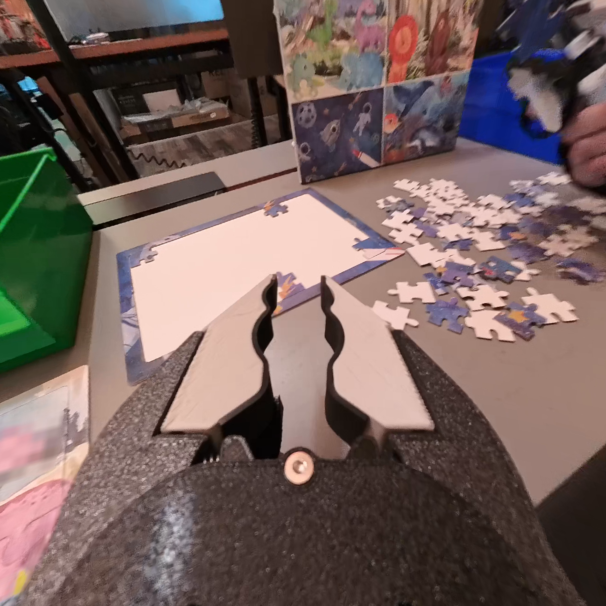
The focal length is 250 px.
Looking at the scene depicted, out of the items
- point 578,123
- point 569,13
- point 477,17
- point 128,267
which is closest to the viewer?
point 569,13

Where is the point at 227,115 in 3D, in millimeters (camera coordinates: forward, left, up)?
(3349, 1000, 2468)

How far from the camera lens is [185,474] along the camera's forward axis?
1.98 inches

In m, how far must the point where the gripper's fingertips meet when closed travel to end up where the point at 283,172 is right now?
0.41

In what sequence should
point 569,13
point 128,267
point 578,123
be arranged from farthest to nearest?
point 128,267 > point 578,123 > point 569,13

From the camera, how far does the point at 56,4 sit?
97.06 inches

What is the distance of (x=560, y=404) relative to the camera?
171mm

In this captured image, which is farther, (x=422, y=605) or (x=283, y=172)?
(x=283, y=172)

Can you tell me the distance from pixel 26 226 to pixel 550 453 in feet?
1.42

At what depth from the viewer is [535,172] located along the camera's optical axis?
38.8 centimetres

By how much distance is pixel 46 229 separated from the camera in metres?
0.26

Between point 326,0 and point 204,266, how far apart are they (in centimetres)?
36.7

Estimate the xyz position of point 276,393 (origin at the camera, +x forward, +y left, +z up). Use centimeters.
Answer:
(19.4, 2.1, -6.9)

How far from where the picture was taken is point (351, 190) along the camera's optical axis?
0.40m

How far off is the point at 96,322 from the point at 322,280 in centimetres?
25.1

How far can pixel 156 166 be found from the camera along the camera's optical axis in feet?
7.95

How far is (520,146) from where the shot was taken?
1.411ft

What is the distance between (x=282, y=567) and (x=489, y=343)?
0.745ft

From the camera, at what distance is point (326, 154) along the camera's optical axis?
0.42 metres

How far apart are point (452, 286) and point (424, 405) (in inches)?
8.62

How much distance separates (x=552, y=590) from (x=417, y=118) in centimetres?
54.4

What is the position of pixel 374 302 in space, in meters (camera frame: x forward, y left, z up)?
(0.245, -0.069, 0.000)

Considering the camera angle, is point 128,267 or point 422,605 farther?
point 128,267

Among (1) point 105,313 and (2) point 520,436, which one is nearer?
(2) point 520,436

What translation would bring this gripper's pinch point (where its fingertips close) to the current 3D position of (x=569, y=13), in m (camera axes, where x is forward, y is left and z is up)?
(0.008, -0.168, 0.168)

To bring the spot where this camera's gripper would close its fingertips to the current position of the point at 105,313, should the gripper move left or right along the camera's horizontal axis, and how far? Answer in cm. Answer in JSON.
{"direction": "left", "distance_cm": 20.6}

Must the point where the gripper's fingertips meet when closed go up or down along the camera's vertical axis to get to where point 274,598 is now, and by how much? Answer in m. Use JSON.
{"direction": "down", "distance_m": 0.057}
